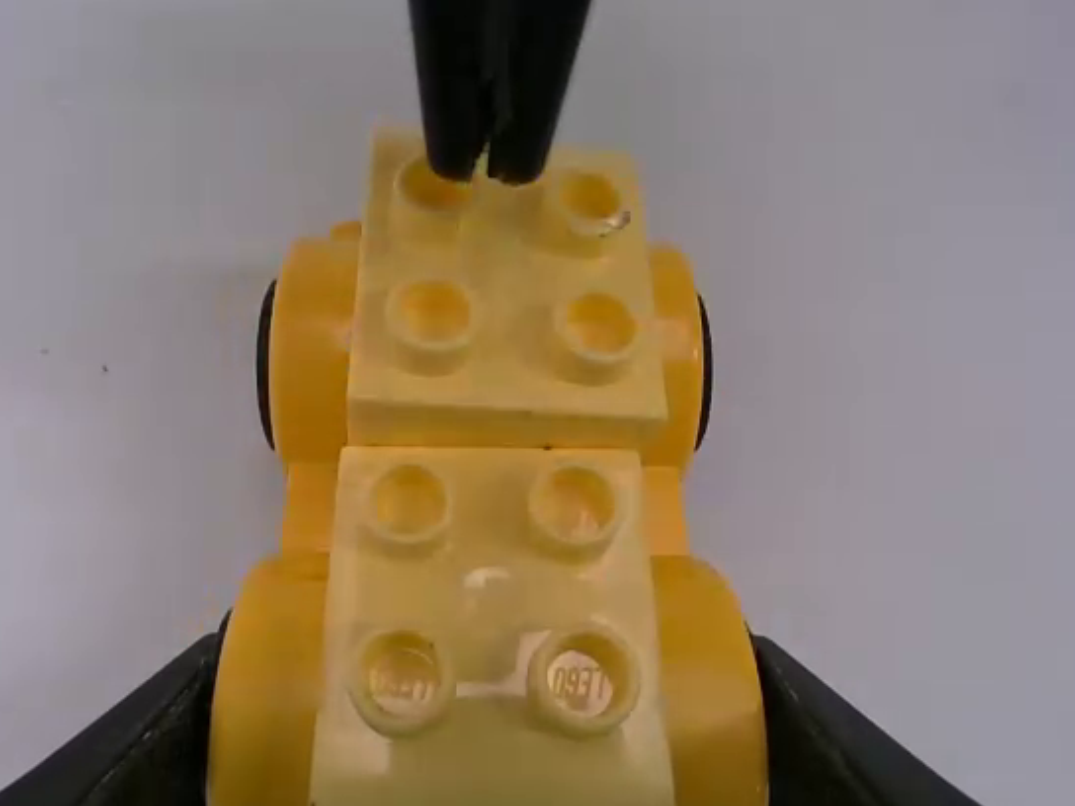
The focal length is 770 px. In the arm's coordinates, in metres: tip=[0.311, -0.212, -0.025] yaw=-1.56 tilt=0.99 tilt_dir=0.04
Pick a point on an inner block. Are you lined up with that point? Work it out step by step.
Inner block: at (495, 583)
Where the gripper would land if lowered straight down: (477, 682)
Error right in the picture: about 0.002 m
Error up in the picture: about 0.004 m
Picture right, in the arm's axes = (cos(yaw), sin(yaw)) = (cos(-1.56), sin(-1.56)) = (0.011, -1.000)
Picture up, in the arm's axes = (-sin(yaw), cos(yaw)) = (1.000, 0.011)
Move = error right * picture right + error up * picture up = 0.002 * (0.011, -1.000) + 0.004 * (1.000, 0.011) = (0.004, -0.002) m
Goal = tip + move = (0.311, -0.212) + (0.004, -0.002) = (0.315, -0.214) m
Distance to move = sqrt(0.004^2 + (-0.002)^2) = 0.004 m
Lined up (within 0.02 m)? 0.004 < 0.02, so yes
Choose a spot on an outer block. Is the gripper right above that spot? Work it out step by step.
Outer block: at (506, 299)
Where the gripper would land if lowered straight down: (477, 682)
Error right in the picture: about 0.004 m
Error up in the picture: about 0.034 m
Picture right, in the arm's axes = (cos(yaw), sin(yaw)) = (cos(-1.56), sin(-1.56)) = (0.011, -1.000)
Picture up, in the arm's axes = (-sin(yaw), cos(yaw)) = (1.000, 0.011)
Move = error right * picture right + error up * picture up = 0.004 * (0.011, -1.000) + 0.034 * (1.000, 0.011) = (0.034, -0.004) m
Goal = tip + move = (0.311, -0.212) + (0.034, -0.004) = (0.345, -0.216) m
Distance to move = sqrt(0.034^2 + (-0.004)^2) = 0.034 m
Lined up (within 0.02 m)? 0.034 >= 0.02, so no
